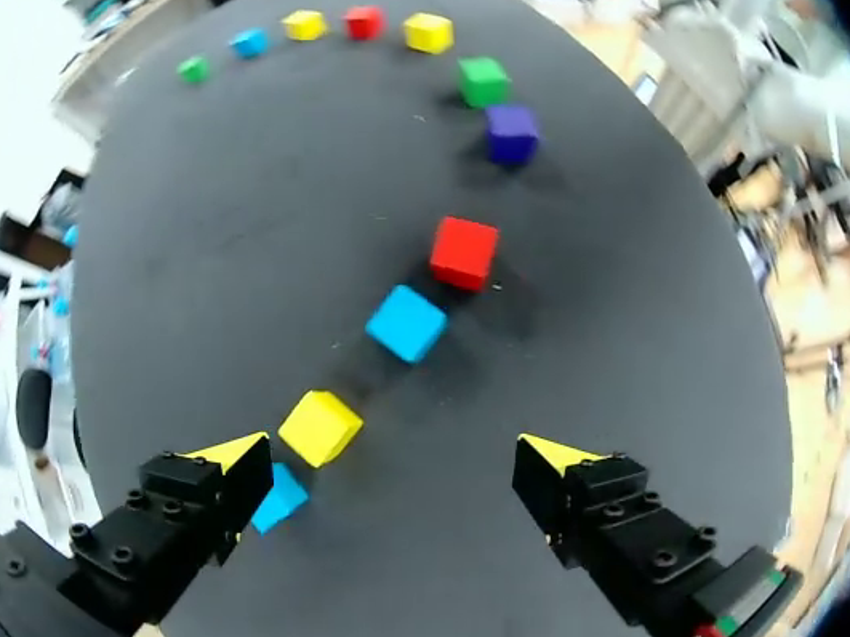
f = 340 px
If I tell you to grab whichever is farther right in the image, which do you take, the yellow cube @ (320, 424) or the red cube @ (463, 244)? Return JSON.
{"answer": "the red cube"}

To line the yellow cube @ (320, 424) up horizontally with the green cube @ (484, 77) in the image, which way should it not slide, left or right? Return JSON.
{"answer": "left"}

